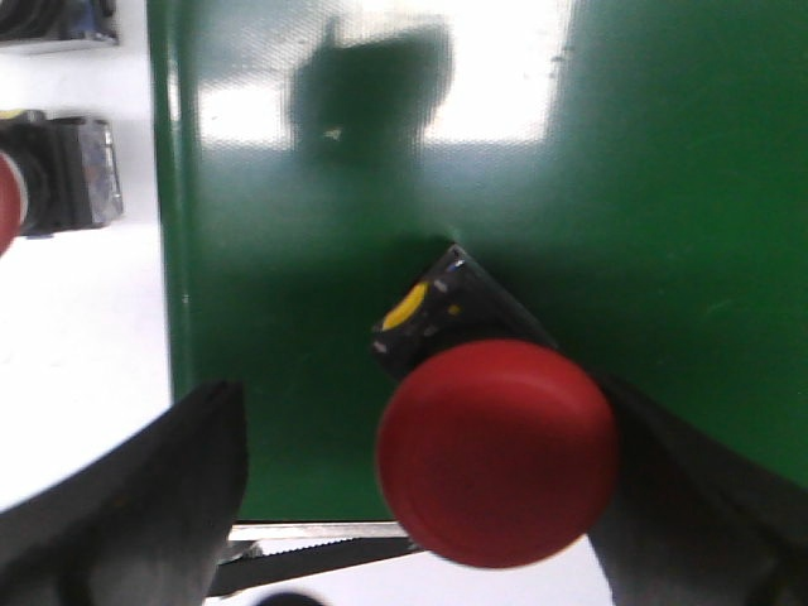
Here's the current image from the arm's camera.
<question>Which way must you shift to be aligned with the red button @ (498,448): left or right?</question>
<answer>right</answer>
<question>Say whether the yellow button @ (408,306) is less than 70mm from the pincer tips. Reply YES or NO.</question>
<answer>YES.</answer>
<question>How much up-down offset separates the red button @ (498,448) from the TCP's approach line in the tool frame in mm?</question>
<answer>up by 12</answer>
